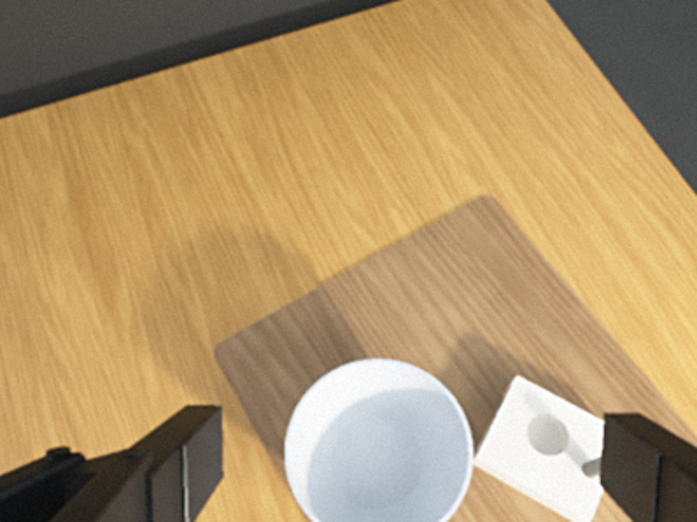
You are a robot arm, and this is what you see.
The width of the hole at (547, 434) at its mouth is 1.2 inches.
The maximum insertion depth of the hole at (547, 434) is 0.6 inches.
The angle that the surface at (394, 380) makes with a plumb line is 23 degrees.
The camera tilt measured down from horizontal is 62 degrees.
